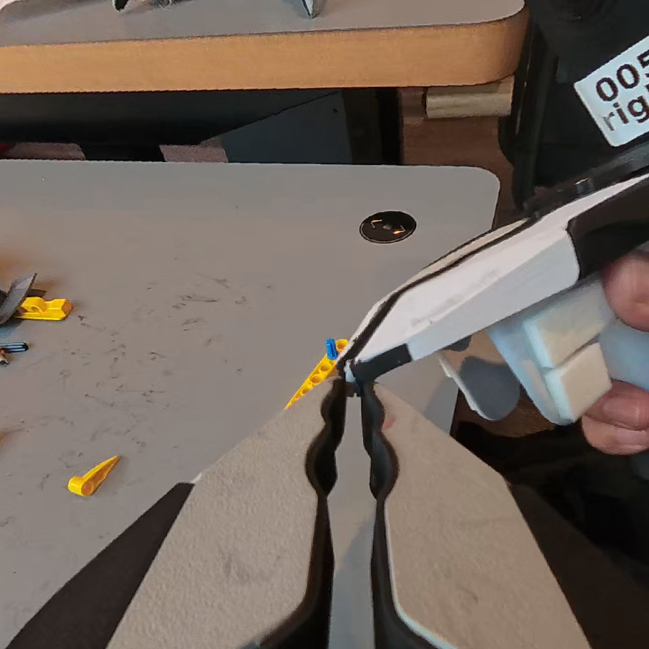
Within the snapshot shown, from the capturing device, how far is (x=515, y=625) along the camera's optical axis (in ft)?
0.201

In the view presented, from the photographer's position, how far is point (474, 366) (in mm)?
177

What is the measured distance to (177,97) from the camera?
1.461 feet

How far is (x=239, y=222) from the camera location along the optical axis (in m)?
0.376

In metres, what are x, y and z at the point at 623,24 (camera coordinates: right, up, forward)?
(0.102, 0.096, 0.196)

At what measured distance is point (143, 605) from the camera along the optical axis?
0.067 meters

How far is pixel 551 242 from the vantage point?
137 mm

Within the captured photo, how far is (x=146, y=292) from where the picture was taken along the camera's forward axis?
0.332 m

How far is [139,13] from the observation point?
45.1 cm

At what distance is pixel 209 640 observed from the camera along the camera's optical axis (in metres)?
0.061
